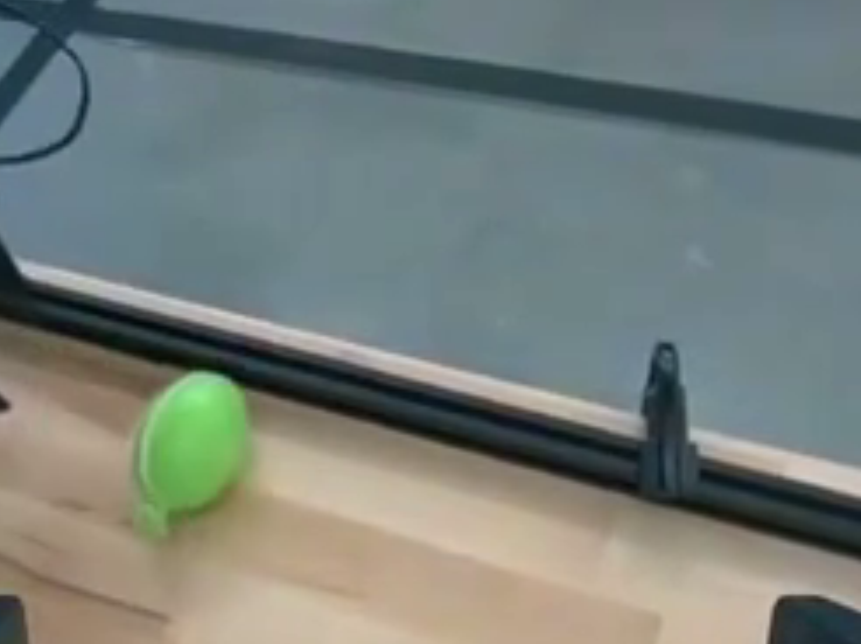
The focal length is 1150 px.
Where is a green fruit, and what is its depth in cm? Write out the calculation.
Location: (194, 439)
Edge pixels: (192, 376), (192, 512)
Size in the image = 512 - 376 = 136 px
True size ≈ 6.4 cm
Depth = focal length · true size / size in the image = 1150 · 6.4 / 136 = 54.1 cm
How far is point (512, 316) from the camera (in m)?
1.62
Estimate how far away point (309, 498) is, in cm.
55.2
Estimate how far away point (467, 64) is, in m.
1.92
